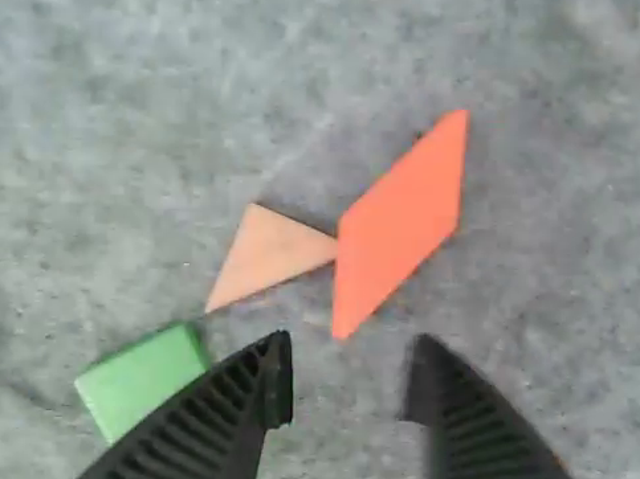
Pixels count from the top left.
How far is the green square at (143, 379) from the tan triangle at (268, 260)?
50 millimetres.
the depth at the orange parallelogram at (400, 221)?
177 millimetres.
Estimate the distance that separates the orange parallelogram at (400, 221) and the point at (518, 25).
69 millimetres.
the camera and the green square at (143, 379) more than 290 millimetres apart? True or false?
False.
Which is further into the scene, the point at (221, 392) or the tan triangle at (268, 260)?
The tan triangle at (268, 260).
